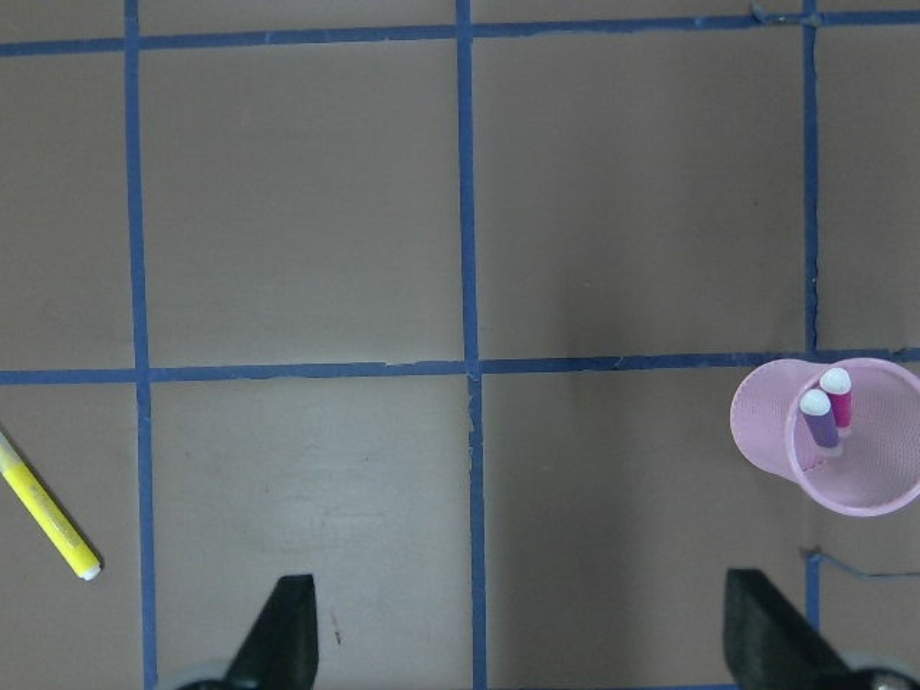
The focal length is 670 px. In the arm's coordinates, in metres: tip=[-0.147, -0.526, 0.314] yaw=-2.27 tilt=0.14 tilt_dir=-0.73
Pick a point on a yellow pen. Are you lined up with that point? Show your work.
Yellow pen: pixel (39, 503)
Where the gripper would land: (483, 438)
Error right in the image: about -0.319 m
Error up in the image: about -0.041 m
Image right, in the arm's axes = (cos(yaw), sin(yaw)) = (cos(-2.27), sin(-2.27)) = (-0.644, -0.765)
Image up, in the arm's axes = (-sin(yaw), cos(yaw)) = (0.765, -0.644)
Move = error right * image right + error up * image up = -0.319 * (-0.644, -0.765) + (-0.041) * (0.765, -0.644) = (0.174, 0.270) m
Goal = tip + move = (-0.147, -0.526) + (0.174, 0.270) = (0.027, -0.256) m
Distance to move = sqrt(0.174^2 + 0.270^2) = 0.321 m
Lined up (within 0.02 m)? 0.321 >= 0.02, so no
